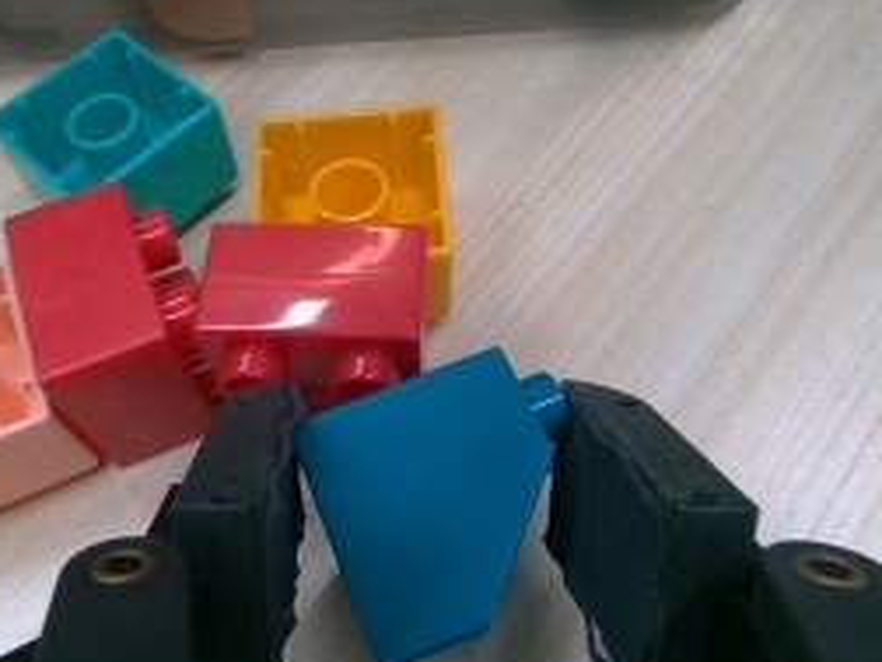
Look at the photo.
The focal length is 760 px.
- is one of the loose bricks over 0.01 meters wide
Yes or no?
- Yes
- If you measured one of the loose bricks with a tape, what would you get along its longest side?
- Around 0.043 meters
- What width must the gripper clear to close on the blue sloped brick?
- Around 0.025 meters
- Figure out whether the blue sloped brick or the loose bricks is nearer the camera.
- The blue sloped brick
